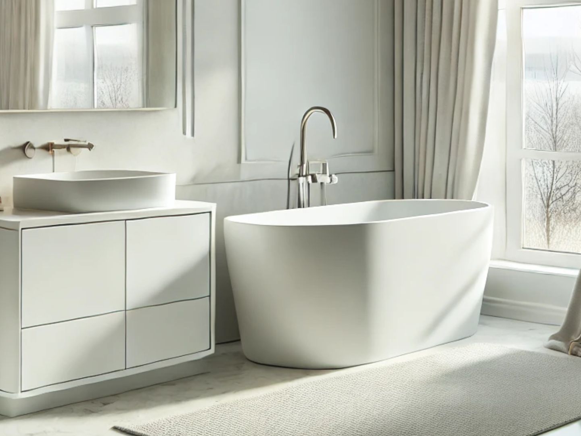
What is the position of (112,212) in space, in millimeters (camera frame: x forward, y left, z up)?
(3381, 653, 22)

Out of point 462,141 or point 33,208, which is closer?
point 33,208

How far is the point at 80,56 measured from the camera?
3.77 m

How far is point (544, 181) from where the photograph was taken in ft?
16.4

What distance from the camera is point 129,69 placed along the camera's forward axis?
3.96 m

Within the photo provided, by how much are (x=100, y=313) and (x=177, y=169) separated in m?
1.05

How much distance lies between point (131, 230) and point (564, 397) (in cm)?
170

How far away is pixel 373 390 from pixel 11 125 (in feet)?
5.67

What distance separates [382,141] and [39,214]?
252cm

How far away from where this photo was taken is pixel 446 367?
382 cm

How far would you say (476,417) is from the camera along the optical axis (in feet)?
10.3

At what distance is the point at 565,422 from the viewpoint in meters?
3.10

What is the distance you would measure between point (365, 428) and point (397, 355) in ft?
3.38

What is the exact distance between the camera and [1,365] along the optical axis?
10.3 ft

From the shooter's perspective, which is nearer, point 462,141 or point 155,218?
point 155,218

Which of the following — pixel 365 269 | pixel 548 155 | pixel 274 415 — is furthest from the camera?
pixel 548 155

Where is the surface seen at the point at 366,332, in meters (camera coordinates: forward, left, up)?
(3.85, -0.32, -0.48)

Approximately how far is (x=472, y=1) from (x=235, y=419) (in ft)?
9.32

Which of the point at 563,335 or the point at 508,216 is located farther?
the point at 508,216

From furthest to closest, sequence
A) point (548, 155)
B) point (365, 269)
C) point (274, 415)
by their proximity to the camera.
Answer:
1. point (548, 155)
2. point (365, 269)
3. point (274, 415)

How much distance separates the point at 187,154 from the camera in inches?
168

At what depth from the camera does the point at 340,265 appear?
3704 millimetres

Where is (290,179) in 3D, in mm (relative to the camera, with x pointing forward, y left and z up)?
(4678, -1, 195)
